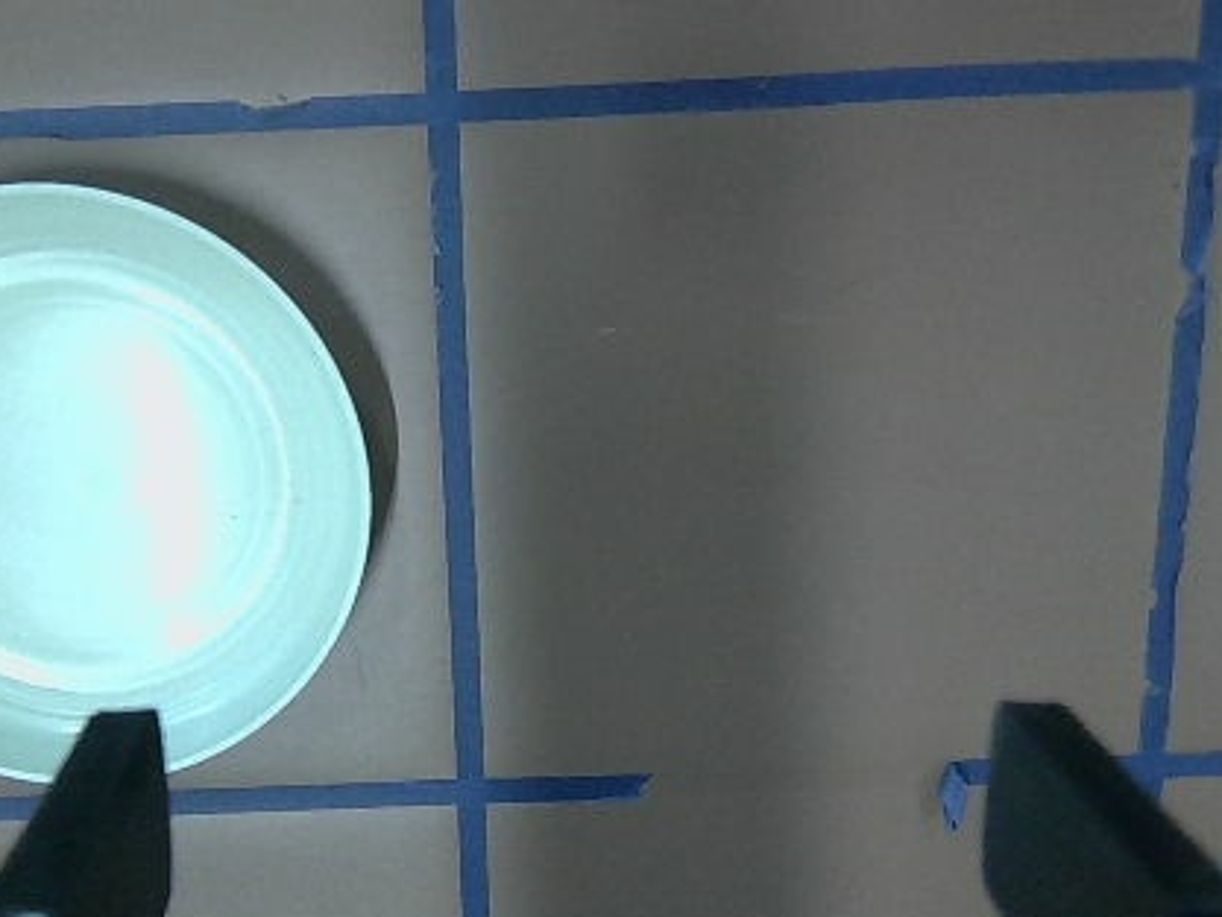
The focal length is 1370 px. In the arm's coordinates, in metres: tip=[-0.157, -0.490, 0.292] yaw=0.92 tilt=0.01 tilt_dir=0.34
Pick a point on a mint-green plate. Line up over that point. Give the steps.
Mint-green plate: pixel (57, 449)
Where the gripper would land: (523, 345)
Gap right in the picture ≈ -0.154 m
Gap up in the picture ≈ -0.033 m
Picture right, in the arm's axes = (cos(yaw), sin(yaw)) = (cos(0.92), sin(0.92)) = (0.606, 0.796)
Picture up, in the arm's axes = (-sin(yaw), cos(yaw)) = (-0.796, 0.606)
Move = gap right * picture right + gap up * picture up = -0.154 * (0.606, 0.796) + (-0.033) * (-0.796, 0.606) = (-0.067, -0.143) m
Target = tip + move = (-0.157, -0.490) + (-0.067, -0.143) = (-0.224, -0.633) m
Length of the move = sqrt((-0.067)^2 + (-0.143)^2) = 0.158 m
Lined up before the move (within 0.02 m)? 0.158 >= 0.02, so no
